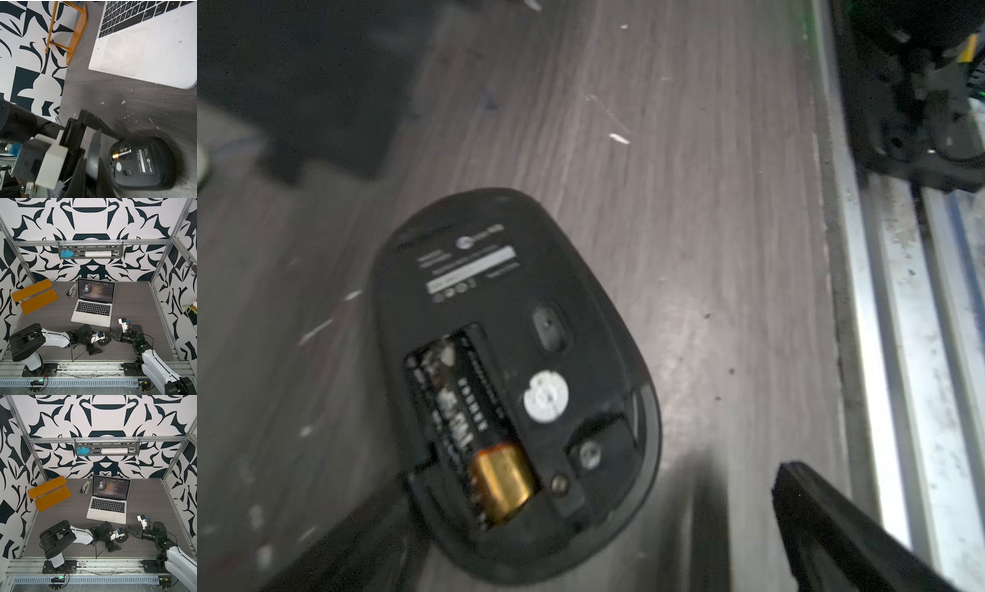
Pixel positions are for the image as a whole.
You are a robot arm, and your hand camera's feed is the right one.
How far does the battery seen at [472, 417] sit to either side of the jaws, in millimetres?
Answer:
29 to the left
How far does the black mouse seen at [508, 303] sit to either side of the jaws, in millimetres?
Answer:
23 to the left
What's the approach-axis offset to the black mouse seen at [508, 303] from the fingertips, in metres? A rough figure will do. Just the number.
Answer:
0.02
